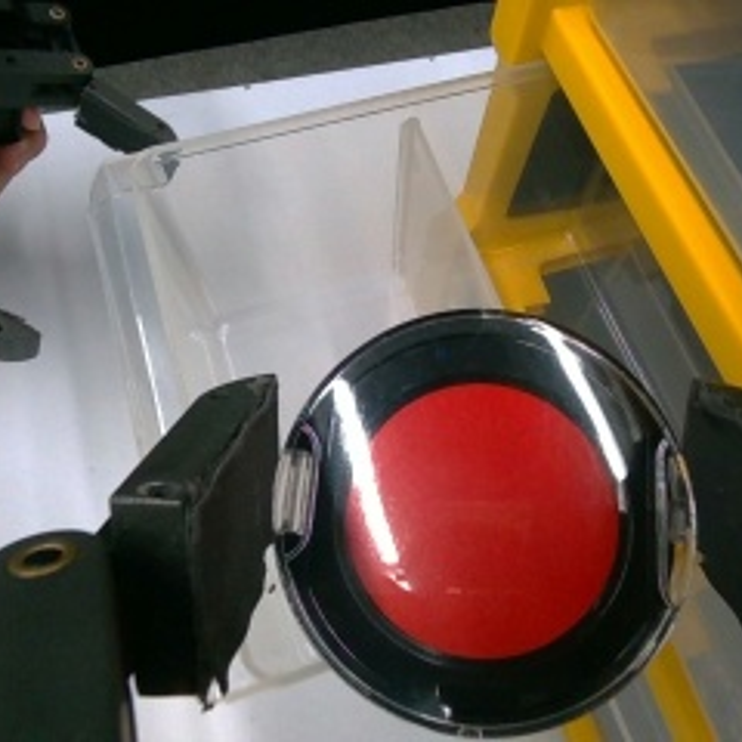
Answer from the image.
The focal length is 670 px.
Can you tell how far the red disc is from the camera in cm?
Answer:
about 8.4 centimetres
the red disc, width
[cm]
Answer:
about 3.3 centimetres
